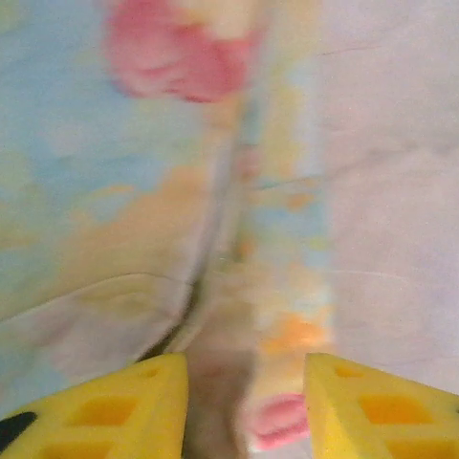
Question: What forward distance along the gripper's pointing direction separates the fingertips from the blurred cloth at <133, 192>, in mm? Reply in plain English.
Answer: The remaining forward travel before the fingers are even with the blurred cloth at <133, 192> is 33 mm.

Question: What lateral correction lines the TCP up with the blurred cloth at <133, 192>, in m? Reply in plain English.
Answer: The lateral offset of the blurred cloth at <133, 192> from the gripper fingertips is 0.032 m left.

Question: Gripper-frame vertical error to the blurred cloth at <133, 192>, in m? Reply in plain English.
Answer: The up/down move of the end effector in its own frame that lines it up with the blurred cloth at <133, 192> is 0.035 m up.

